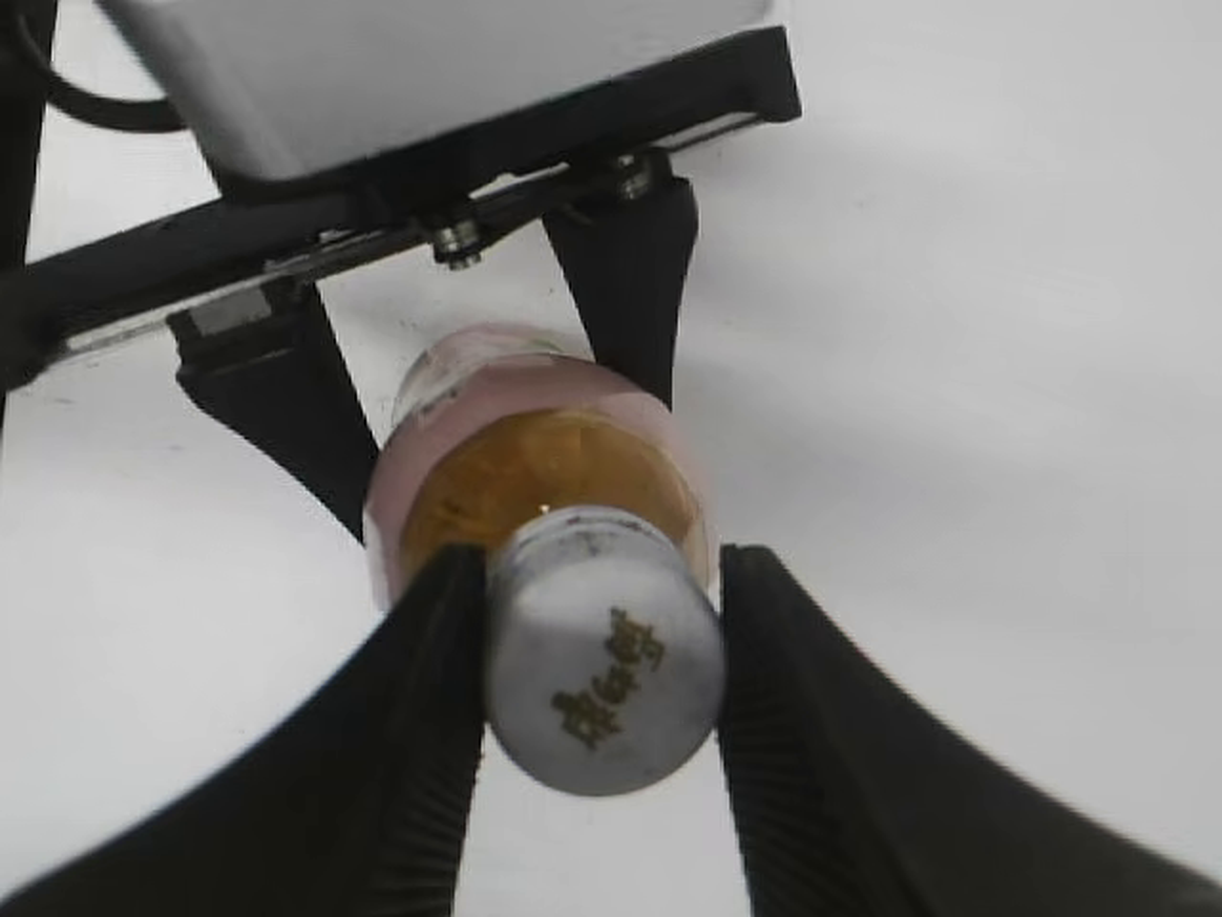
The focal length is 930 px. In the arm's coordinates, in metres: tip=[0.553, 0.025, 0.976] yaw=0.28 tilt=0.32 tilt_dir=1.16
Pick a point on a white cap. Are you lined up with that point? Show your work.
White cap: at (606, 673)
Going straight down, the gripper lands at: (606, 620)
Error right in the image ≈ -0.003 m
Error up in the image ≈ -0.002 m
Image right, in the arm's axes = (cos(yaw), sin(yaw)) = (cos(0.28), sin(0.28)) = (0.961, 0.276)
Image up, in the arm's axes = (-sin(yaw), cos(yaw)) = (-0.276, 0.961)
Move = error right × image right + error up × image up = -0.003 × (0.961, 0.276) + (-0.002) × (-0.276, 0.961) = (-0.002, -0.003) m
Goal = tip + move = (0.553, 0.025) + (-0.002, -0.003) = (0.551, 0.022) m
Distance to move = √((-0.002)² + (-0.003)²) = 0.004 m
Lined up (within 0.02 m)? 0.004 < 0.02, so yes
